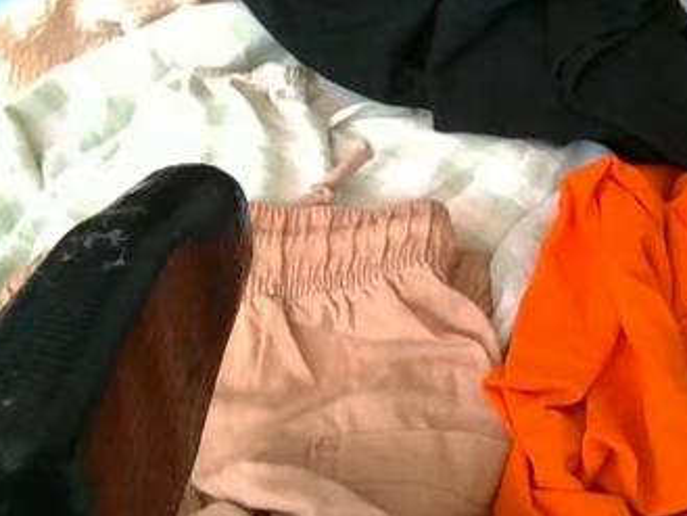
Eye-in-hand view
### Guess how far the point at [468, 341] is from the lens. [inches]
10.5 inches.

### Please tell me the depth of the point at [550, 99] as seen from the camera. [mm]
327 millimeters.

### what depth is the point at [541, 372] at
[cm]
25.4 centimeters.

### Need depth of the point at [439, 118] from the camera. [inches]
13.4 inches.

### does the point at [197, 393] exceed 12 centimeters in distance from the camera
No.

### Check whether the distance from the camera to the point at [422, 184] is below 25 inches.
Yes.

